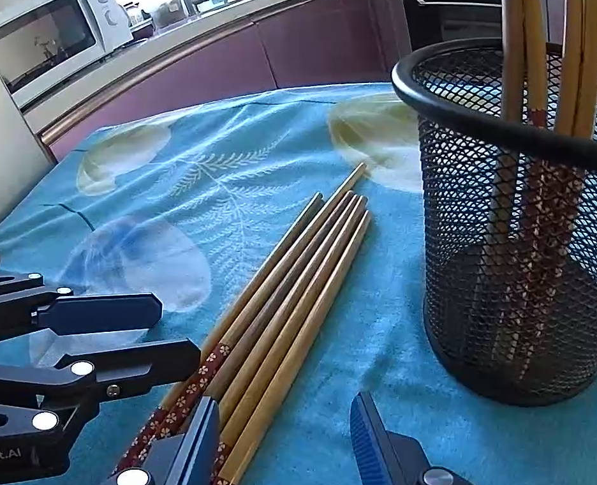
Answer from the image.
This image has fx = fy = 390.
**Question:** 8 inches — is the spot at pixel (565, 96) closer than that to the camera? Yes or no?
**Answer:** yes

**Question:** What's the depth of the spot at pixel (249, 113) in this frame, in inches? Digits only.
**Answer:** 12.9

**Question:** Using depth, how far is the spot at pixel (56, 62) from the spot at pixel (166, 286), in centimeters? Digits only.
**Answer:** 84.6

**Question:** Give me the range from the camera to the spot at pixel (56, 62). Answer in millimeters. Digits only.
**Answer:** 720

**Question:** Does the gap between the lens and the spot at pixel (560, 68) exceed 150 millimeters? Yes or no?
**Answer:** no

